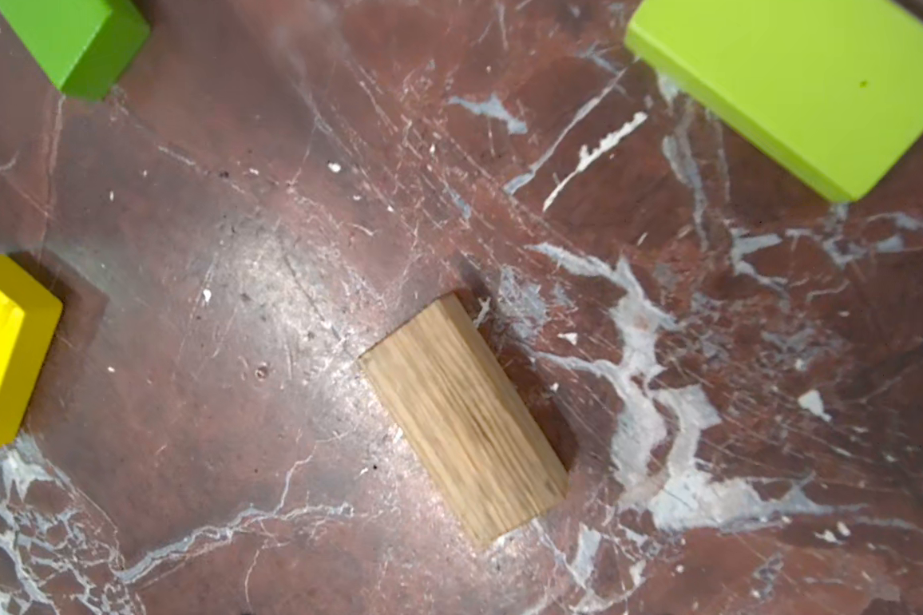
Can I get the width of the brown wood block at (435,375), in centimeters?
Roughly 3 centimeters.

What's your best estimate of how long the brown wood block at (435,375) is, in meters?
Roughly 0.06 meters.

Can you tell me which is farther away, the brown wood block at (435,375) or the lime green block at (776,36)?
The brown wood block.

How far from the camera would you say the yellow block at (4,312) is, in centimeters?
Roughly 18 centimeters.

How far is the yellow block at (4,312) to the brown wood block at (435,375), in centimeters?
Roughly 15 centimeters.

